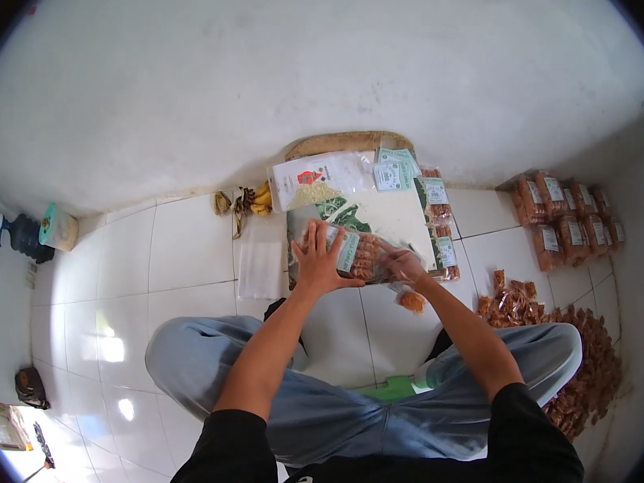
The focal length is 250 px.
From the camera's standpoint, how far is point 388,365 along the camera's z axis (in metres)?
0.65

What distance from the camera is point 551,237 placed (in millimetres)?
674

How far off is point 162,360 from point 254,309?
0.49 meters

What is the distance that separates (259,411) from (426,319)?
1.973 feet

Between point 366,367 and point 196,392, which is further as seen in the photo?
point 366,367

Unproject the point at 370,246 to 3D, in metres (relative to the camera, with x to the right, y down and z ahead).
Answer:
(0.114, 0.012, 0.570)

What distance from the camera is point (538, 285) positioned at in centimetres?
66.9

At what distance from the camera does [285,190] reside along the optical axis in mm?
658

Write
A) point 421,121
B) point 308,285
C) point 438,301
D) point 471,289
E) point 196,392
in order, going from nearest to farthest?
point 196,392
point 438,301
point 308,285
point 421,121
point 471,289

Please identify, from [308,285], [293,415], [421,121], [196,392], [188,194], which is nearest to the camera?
[196,392]

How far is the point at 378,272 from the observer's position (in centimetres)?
55.3

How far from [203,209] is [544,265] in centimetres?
137.9

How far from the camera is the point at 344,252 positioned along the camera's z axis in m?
0.56

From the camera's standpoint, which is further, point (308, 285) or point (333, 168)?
point (333, 168)

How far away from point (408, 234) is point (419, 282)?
190mm

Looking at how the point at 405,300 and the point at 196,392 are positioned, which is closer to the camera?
the point at 196,392

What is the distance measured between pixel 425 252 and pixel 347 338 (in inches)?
12.74

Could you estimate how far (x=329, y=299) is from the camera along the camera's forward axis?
703 mm

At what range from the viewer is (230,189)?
91.0 centimetres

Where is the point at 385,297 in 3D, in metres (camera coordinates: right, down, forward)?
(0.196, 0.171, 0.726)

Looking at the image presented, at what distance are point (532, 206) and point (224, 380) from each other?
3.596ft

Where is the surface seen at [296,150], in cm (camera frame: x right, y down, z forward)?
(-7.6, -26.9, 69.1)

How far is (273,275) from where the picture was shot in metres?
0.76
